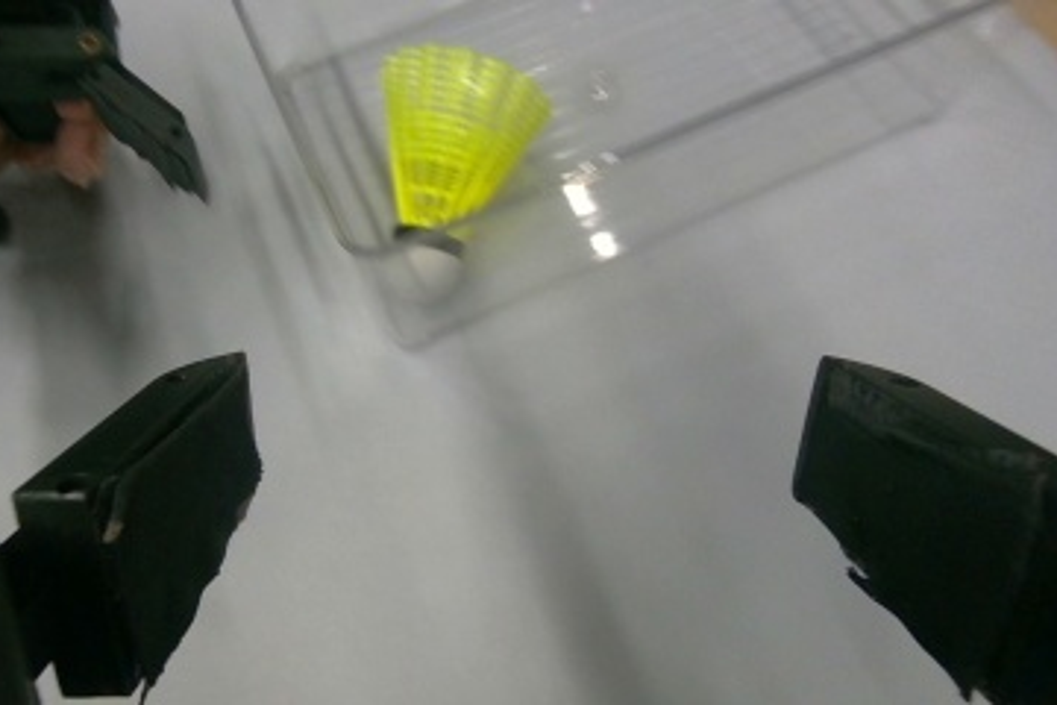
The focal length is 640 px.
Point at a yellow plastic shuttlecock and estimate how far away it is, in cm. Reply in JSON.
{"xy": [468, 107], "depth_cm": 22.3}
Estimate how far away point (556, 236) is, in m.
0.256
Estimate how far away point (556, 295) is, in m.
0.248
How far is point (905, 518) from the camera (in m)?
0.072
